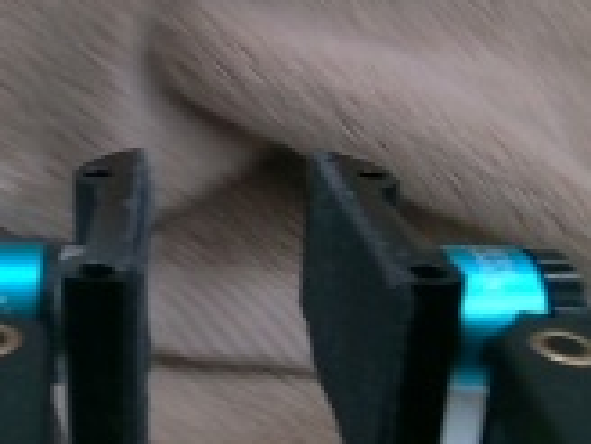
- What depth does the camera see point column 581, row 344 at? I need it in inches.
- Around 3.0 in
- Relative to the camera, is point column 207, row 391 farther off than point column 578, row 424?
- Yes
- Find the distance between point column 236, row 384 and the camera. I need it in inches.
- Around 6.7 in
